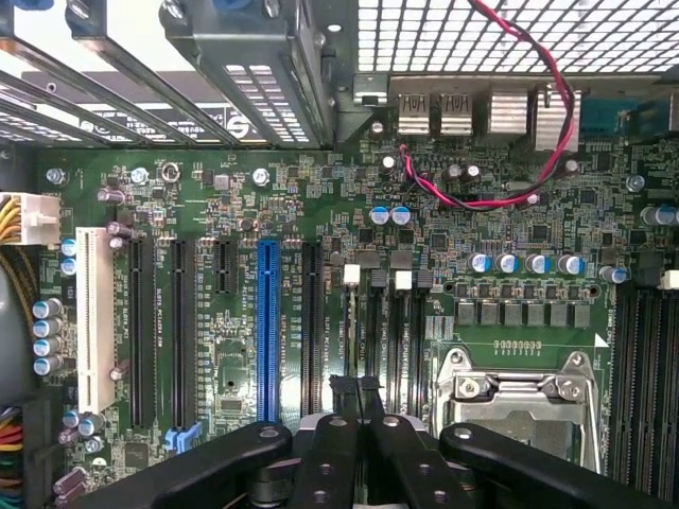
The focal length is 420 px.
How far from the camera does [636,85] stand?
159mm

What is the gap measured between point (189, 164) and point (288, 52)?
0.121 metres

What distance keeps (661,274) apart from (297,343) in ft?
0.529

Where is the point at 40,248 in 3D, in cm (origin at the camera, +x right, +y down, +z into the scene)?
(-14.5, -0.5, 20.2)

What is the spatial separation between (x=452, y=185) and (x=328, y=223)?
5.9cm

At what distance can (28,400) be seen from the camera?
18.8 cm

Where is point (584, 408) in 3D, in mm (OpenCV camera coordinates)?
(112, 68, 188)

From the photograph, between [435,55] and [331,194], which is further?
[331,194]

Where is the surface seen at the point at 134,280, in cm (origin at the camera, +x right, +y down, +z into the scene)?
(-9.5, 1.0, 19.3)

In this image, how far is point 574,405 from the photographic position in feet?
0.616

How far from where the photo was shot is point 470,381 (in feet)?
0.624

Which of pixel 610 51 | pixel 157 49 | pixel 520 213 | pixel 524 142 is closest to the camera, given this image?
pixel 157 49

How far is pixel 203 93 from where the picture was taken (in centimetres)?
12.6

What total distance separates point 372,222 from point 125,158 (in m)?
0.122

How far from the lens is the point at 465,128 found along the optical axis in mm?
176

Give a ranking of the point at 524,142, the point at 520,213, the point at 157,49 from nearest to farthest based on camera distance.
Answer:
the point at 157,49 → the point at 524,142 → the point at 520,213

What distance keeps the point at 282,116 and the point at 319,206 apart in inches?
2.30

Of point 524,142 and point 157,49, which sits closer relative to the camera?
point 157,49

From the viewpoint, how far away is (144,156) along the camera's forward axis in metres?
0.198

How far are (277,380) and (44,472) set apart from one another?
0.116 m

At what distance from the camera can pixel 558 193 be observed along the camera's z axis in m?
0.190

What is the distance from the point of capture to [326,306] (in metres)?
0.198

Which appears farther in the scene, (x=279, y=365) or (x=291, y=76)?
(x=279, y=365)
